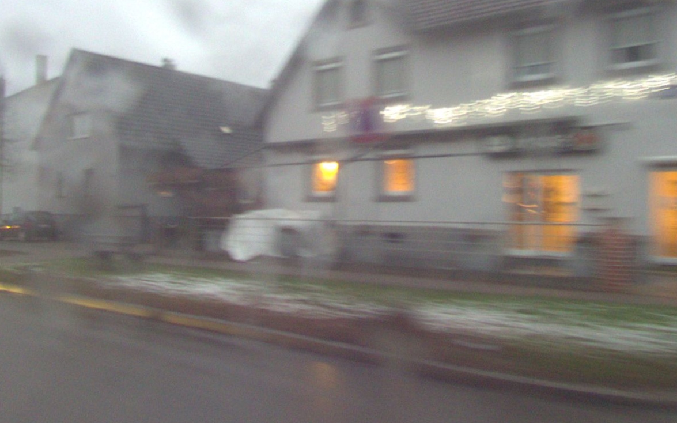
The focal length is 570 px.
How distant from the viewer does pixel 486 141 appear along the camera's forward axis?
50.6ft

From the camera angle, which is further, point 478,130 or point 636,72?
point 478,130

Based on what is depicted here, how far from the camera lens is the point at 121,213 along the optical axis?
80.4ft

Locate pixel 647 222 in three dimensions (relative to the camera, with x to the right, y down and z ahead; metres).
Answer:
(6.95, 0.25, 13.48)

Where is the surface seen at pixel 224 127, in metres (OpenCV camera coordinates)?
(-6.05, -4.31, 30.07)

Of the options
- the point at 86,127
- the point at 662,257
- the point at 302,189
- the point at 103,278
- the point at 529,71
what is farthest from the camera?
the point at 86,127

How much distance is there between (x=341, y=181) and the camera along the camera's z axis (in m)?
18.0

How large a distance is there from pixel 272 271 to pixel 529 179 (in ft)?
22.7

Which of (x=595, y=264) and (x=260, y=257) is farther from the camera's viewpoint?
(x=260, y=257)

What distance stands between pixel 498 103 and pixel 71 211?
20736 mm

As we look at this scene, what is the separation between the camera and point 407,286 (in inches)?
419

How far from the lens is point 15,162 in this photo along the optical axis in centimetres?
3116

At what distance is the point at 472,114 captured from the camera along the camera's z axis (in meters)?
15.7

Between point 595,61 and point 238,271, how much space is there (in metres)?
9.69

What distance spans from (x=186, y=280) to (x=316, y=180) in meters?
8.68

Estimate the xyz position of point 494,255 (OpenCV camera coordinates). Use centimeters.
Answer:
(323, 88, 1222)

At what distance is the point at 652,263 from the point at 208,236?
11.6 meters

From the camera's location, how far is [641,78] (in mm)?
13476

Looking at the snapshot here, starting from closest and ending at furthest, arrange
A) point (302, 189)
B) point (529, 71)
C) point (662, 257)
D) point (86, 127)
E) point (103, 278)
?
point (103, 278), point (662, 257), point (529, 71), point (302, 189), point (86, 127)

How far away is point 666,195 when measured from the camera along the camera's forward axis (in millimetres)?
13271

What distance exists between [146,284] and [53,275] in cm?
271

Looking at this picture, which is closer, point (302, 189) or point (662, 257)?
point (662, 257)

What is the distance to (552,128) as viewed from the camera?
47.4 feet
